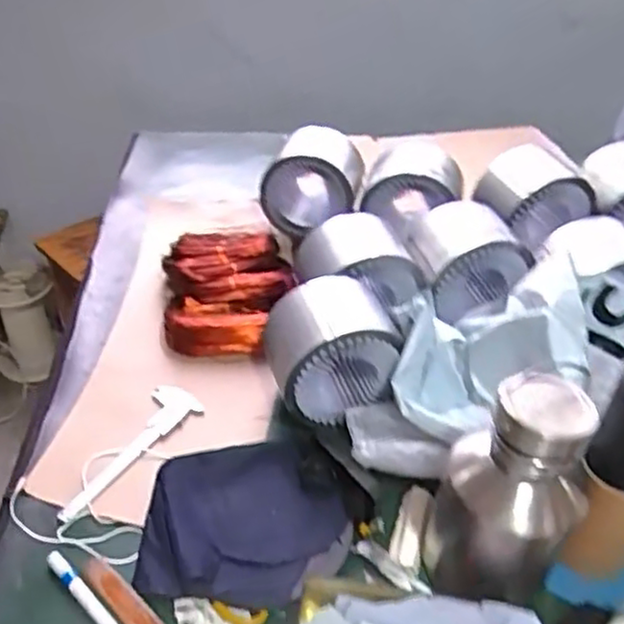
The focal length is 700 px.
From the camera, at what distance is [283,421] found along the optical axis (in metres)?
0.878

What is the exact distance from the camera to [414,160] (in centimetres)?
118.0

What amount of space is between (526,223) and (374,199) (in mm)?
232

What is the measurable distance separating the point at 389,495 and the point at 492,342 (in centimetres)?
20.6

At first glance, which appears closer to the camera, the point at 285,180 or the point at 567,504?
the point at 567,504

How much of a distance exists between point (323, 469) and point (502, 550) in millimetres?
223

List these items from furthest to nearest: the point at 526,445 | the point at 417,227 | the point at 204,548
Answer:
1. the point at 417,227
2. the point at 204,548
3. the point at 526,445

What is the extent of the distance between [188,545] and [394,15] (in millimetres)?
1552

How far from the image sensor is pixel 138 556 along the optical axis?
2.283ft

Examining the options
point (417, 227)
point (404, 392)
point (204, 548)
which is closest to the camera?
point (204, 548)

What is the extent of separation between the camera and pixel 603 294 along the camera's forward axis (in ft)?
2.837

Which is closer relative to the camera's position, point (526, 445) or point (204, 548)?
point (526, 445)

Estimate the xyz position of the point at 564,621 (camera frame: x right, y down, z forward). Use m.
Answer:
(0.245, 0.306, 0.698)

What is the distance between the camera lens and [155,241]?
1155 mm

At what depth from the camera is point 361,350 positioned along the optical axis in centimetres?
80.1

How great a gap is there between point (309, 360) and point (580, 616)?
0.373m

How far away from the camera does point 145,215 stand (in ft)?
3.997

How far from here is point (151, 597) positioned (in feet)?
2.167

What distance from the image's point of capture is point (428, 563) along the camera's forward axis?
72.1cm

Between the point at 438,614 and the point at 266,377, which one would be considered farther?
the point at 266,377

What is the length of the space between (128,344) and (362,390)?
34.4 centimetres

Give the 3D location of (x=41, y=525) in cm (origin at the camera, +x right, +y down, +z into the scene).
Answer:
(-30.2, 23.9, 74.1)

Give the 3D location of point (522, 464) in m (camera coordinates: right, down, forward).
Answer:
(0.176, 0.130, 0.604)
